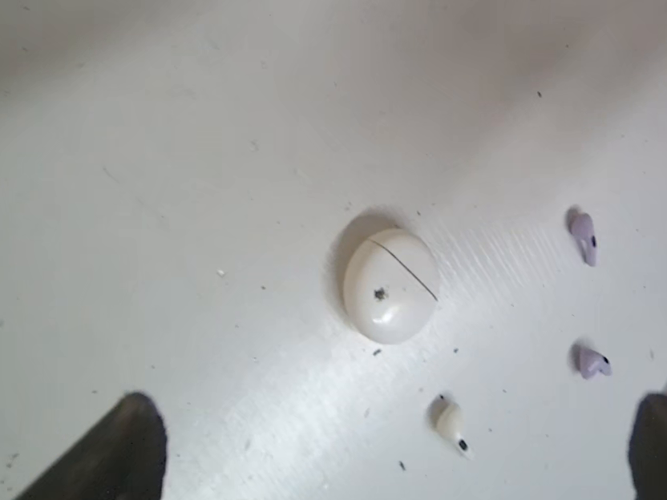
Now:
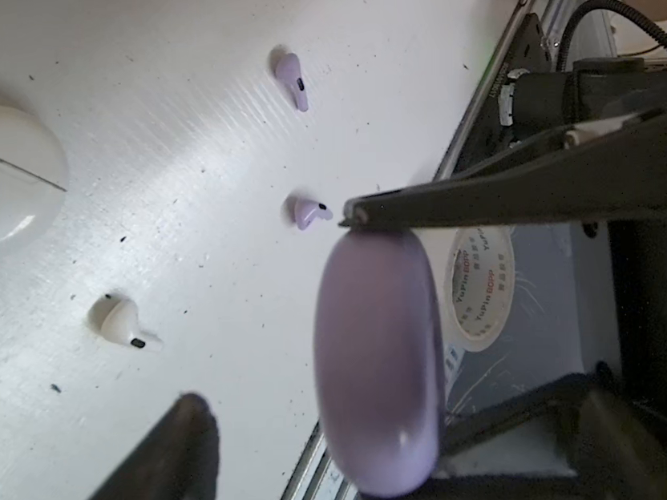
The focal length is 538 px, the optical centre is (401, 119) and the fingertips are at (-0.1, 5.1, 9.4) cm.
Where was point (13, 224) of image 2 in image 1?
[404, 320]
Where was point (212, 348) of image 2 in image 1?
[506, 473]
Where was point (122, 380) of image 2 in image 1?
[443, 475]
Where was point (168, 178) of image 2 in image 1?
[489, 306]
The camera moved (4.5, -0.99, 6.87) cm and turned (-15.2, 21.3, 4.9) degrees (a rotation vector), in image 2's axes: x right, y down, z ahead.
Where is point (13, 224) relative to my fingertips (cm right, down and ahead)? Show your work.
In image 1: (404, 320)
Lens distortion: small
Without the rotation = (404, 320) rotated by (15.2, -21.3, -4.9) degrees = (212, 183)
Shift in x = 212 - 13 = 199 px
Pixels from centre = 212 - 401 = -189 px
Depth = (focal length * move right - pixels from centre * move ahead) / shift = (538 * 4.5 - (-189) * 6.87) / 199 = (2421 - (-1298.43)) / 199 = 3719.43 / 199 = 18.7 cm
Right of the camera ~ -13.5 cm
Down from the camera ~ 3.4 cm
Offset = (right, down, depth) - fingertips = (-13.5, 3.4, 18.7) - (-0.1, 5.1, 9.4) = (-13.4, -1.7, 9.3) cm
If I closed now, would that point be between the fingertips? no
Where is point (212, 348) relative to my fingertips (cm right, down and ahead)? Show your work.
In image 1: (506, 473)
Lens distortion: small
Without the rotation = (506, 473) rotated by (15.2, -21.3, -4.9) degrees = (323, 292)
Shift in x = 323 - 212 = 111 px
Pixels from centre = 323 - 401 = -78 px
Depth = (focal length * move right - pixels from centre * move ahead) / shift = (538 * 4.5 - (-78) * 6.87) / 111 = (2421 - (-535.86)) / 111 = 2956.86 / 111 = 26.6 cm
Right of the camera ~ -9.4 cm
Down from the camera ~ 10.7 cm
Offset = (right, down, depth) - fingertips = (-9.4, 10.7, 26.6) - (-0.1, 5.1, 9.4) = (-9.3, 5.6, 17.2) cm
If I closed now, would that point be between the fingertips? no
